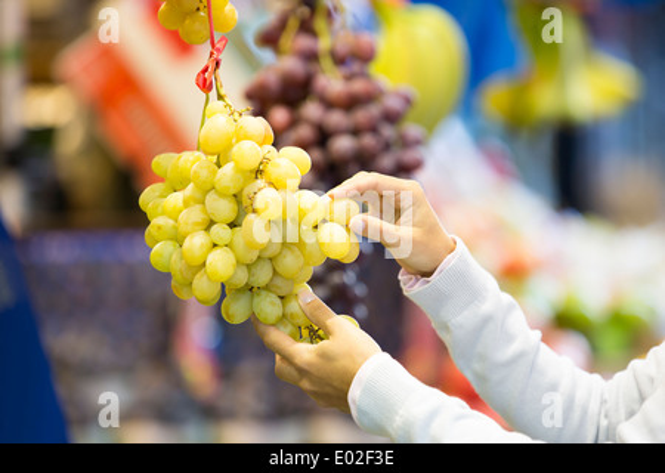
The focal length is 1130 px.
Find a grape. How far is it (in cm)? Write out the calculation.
Position in the image: (216, 133)
Endpoints: (209, 154), (225, 116)
Apparent size = sqrt((225 - 209)^2 + (154 - 116)^2) = 41 px
Actual size: about 3.3 cm
Distance from the camera = focal length * actual size / apparent size = 1130 * 3.3 / 41 = 91.0 cm
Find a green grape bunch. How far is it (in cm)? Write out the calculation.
Position in the image: (243, 222)
Endpoints: (186, 151), (322, 337)
Apparent size = sqrt((322 - 186)^2 + (337 - 151)^2) = 230 px
Actual size: about 18.3 cm
Distance from the camera = focal length * actual size / apparent size = 1130 * 18.3 / 230 = 89.9 cm
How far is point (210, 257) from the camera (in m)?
0.878
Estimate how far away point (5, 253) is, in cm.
124.6
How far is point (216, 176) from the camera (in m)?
0.888
